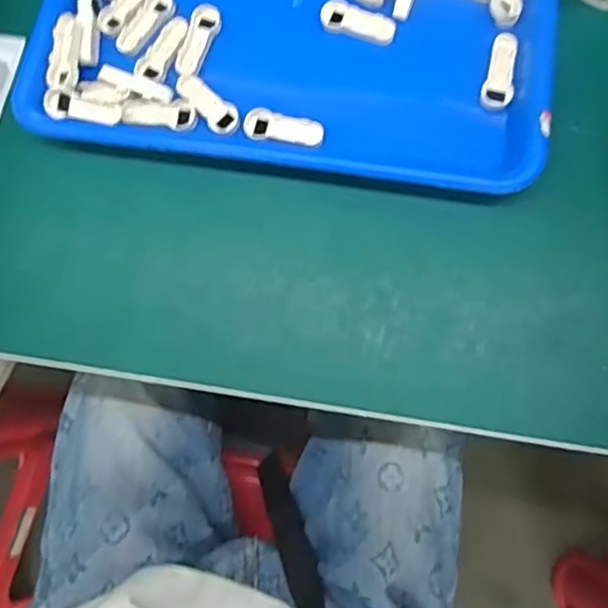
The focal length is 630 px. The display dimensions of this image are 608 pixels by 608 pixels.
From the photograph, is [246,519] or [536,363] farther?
[246,519]

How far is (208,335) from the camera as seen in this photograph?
0.400m

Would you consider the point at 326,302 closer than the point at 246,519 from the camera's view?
Yes

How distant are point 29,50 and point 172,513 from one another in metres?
0.367

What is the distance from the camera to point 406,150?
387 millimetres

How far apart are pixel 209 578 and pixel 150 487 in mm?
81

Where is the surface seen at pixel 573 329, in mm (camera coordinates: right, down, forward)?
(154, 13, 363)

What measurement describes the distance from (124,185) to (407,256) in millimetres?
186

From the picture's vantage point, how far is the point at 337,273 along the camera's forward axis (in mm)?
386

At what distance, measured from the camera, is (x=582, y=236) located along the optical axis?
1.213 feet

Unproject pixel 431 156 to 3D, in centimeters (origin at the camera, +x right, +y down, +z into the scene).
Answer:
(8.0, -9.2, 38.3)

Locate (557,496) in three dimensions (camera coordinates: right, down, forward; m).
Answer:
(0.366, 0.268, 0.960)

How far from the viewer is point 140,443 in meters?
0.555

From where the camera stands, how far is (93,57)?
41.1cm

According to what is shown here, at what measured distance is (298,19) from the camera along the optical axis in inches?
15.99

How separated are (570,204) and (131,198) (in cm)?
27.6

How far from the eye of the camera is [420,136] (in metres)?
0.387

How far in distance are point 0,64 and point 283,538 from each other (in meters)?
0.410

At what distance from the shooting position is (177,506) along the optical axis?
0.553m

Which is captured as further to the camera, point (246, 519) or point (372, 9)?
point (246, 519)

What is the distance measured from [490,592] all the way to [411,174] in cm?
83.9
